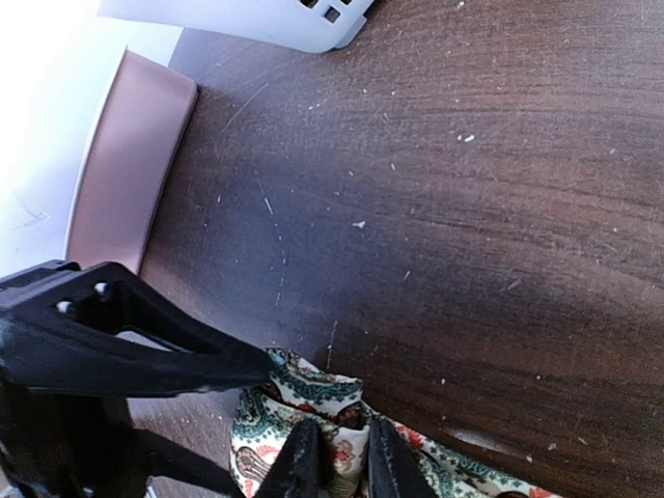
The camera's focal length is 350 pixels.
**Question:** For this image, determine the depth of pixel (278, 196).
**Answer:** The depth is 16.3 cm.

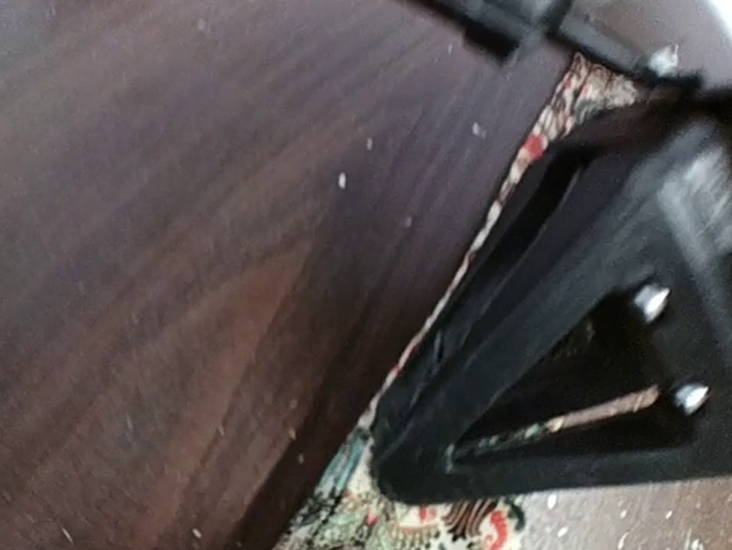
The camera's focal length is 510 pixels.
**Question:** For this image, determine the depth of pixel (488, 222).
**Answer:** The depth is 17.6 cm.

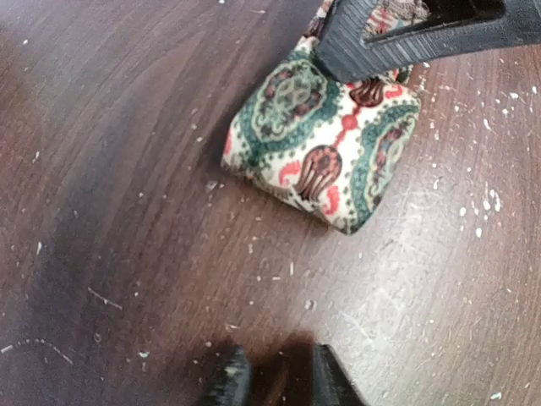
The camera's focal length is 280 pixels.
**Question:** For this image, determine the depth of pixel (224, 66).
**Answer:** The depth is 12.0 cm.

